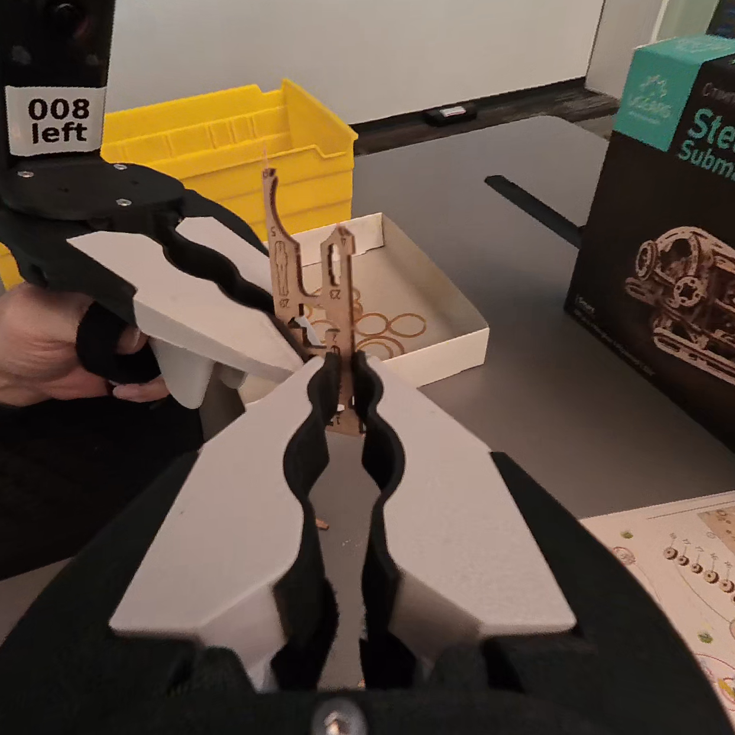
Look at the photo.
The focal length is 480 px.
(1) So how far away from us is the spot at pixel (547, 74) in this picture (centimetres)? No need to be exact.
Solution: 305 cm
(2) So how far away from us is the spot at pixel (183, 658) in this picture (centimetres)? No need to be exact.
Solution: 6 cm
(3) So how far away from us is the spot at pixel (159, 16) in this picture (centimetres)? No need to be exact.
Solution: 220 cm
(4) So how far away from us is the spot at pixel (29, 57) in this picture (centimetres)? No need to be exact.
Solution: 17 cm
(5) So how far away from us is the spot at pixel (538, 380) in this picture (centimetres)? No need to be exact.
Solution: 33 cm
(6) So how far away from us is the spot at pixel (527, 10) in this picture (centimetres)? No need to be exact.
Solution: 278 cm
